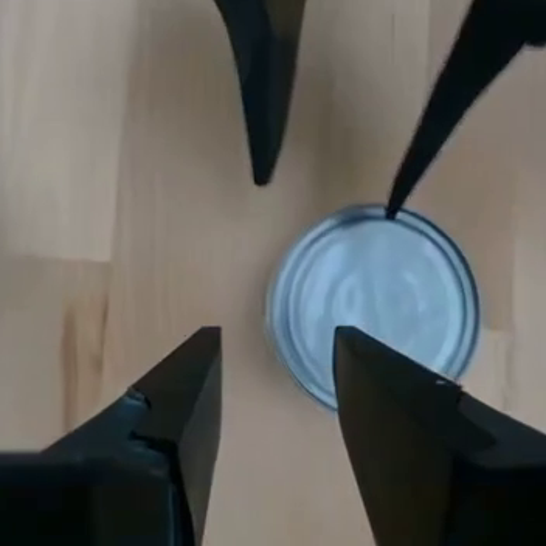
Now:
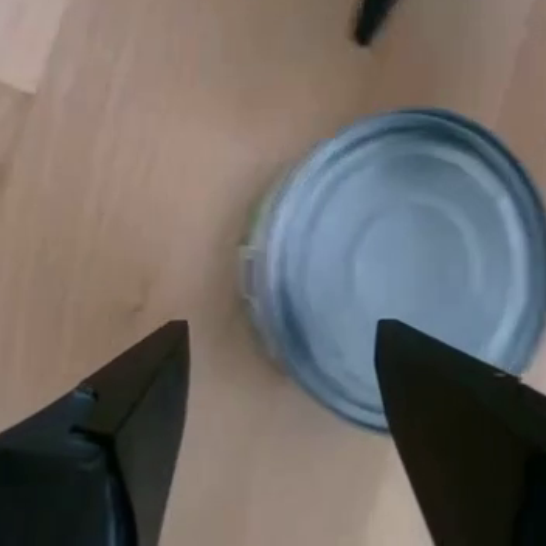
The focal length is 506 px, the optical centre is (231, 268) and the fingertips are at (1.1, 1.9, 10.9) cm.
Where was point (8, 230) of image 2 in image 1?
[117, 346]
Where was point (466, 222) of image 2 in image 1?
[404, 268]
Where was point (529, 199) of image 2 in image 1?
[448, 238]
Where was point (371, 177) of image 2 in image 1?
[333, 253]
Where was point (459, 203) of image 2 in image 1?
[396, 257]
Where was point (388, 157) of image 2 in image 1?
[340, 237]
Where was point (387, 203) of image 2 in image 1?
[347, 269]
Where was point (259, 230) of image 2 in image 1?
[271, 305]
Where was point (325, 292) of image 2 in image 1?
[323, 336]
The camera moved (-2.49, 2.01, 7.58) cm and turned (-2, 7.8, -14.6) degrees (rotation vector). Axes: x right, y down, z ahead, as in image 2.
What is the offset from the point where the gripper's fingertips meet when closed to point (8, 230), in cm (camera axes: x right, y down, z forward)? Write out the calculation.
Same point in image 1: (117, 346)
Lens distortion: small
Without the rotation = (117, 346) rotated by (2, -7.8, 14.6) degrees = (28, 290)
Parallax in y = 290 - 230 = 60 px
Pixels from centre = 290 - 268 = 22 px
Depth = (focal length × move down - pixels from centre × move ahead) / parallax = (506 × 2.01 - 22 × 7.58) / 60 = (1017.06 - 166.76) / 60 = 850.3 / 60 = 14.2 cm
Right of the camera = (x - centre x) × depth / focal length = (8 - 231) × 14.2 / 506 = -6.3 cm
Down from the camera = (y - centre y) × depth / focal length = (230 - 268) × 14.2 / 506 = -1.1 cm
Offset = (right, down, depth) - fingertips = (-6.3, -1.1, 14.2) - (1.1, 1.9, 10.9) = (-7.4, -3.0, 3.3) cm
Between the fingers? no
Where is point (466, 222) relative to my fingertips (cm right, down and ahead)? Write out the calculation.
Same point in image 1: (404, 268)
Lens distortion: small
Without the rotation = (404, 268) rotated by (2, -7.8, 14.6) degrees = (328, 284)
Parallax in x = 328 - 466 = -138 px
Pixels from centre = 328 - 231 = 97 px
Depth = (focal length × move right - pixels from centre × move ahead) / parallax = (506 × (-2.49) - 97 × 7.58) / (-138) = (-1259.94 - 735.26) / (-138) = -1995.2 / (-138) = 14.5 cm
Right of the camera = (x - centre x) × depth / focal length = (466 - 231) × 14.5 / 506 = 6.7 cm
Down from the camera = (y - centre y) × depth / focal length = (222 - 268) × 14.5 / 506 = -1.3 cm
Offset = (right, down, depth) - fingertips = (6.7, -1.3, 14.5) - (1.1, 1.9, 10.9) = (5.6, -3.2, 3.6) cm
Between the fingers? no
